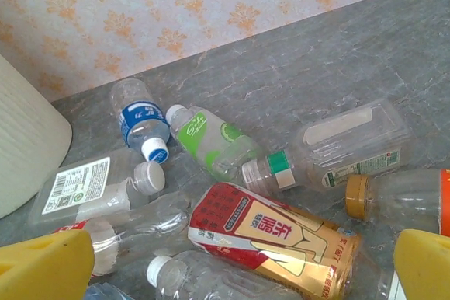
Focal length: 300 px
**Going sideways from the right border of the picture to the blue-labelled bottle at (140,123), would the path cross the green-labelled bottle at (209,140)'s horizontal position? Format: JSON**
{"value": "yes"}

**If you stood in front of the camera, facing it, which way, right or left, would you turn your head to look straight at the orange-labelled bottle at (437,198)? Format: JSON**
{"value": "left"}

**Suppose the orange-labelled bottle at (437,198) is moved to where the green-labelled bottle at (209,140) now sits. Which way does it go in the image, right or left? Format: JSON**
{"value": "left"}

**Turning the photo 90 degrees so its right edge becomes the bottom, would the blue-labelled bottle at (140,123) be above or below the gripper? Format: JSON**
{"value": "above"}

